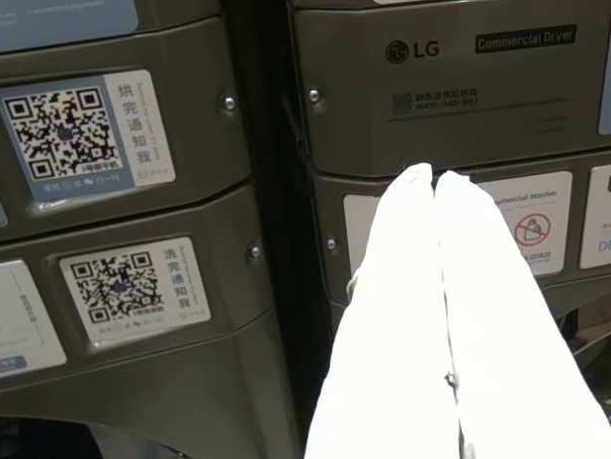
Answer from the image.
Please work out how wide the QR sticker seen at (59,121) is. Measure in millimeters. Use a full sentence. A grasp on the QR sticker seen at (59,121) requires a jaw opening of about 61 millimeters.
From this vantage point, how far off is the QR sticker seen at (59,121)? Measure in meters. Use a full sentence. Relative to the camera, the QR sticker seen at (59,121) sits at a depth of 0.435 meters.
